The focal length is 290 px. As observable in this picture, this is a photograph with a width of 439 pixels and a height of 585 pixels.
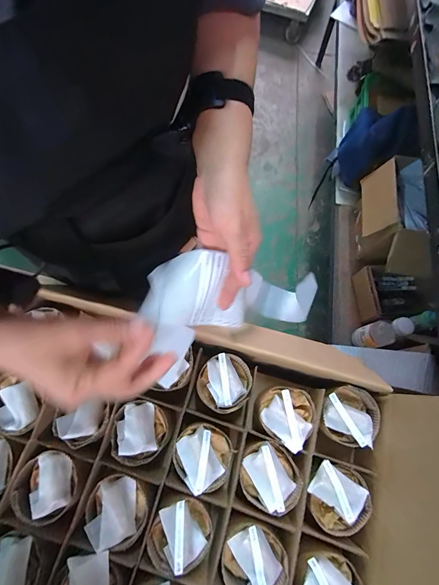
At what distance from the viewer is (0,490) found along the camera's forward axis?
0.38 m

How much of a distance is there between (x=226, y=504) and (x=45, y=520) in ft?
0.75

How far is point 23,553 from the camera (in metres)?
0.36

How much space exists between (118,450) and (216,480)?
0.457ft

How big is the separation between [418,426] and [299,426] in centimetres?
14.7

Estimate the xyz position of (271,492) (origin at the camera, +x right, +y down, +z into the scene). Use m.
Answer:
(0.070, 0.270, 0.392)

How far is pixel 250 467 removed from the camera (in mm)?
409

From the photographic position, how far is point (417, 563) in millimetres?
338

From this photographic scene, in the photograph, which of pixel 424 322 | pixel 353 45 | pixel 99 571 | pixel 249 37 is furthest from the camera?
pixel 353 45

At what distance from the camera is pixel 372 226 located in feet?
2.57

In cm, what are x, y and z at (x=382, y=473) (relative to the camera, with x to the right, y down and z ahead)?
(22.8, 25.5, 40.9)

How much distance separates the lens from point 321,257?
4.183 ft

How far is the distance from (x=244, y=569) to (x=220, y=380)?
23.0cm

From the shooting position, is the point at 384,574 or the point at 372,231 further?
the point at 372,231

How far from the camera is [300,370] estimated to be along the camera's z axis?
47.3 cm

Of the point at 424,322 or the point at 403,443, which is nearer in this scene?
the point at 403,443

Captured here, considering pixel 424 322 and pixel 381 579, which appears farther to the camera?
pixel 424 322

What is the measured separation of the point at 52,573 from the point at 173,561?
0.14 m

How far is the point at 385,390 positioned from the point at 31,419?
51.0cm

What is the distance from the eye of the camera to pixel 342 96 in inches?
45.76

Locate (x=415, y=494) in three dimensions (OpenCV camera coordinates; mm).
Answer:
(242, 250, 359)

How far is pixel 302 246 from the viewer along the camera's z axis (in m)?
1.34

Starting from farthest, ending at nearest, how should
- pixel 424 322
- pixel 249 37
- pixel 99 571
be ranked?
pixel 424 322
pixel 99 571
pixel 249 37
